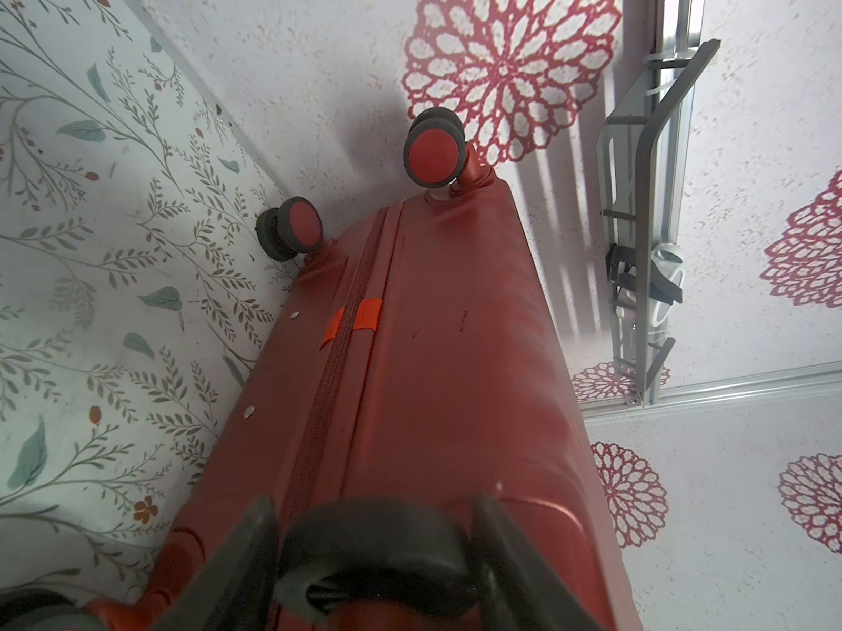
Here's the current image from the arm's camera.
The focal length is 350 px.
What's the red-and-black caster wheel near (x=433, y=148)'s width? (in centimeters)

5.5 cm

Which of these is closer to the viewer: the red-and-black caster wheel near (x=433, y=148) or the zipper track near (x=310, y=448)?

the zipper track

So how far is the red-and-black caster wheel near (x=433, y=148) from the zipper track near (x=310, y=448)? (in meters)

0.255 m

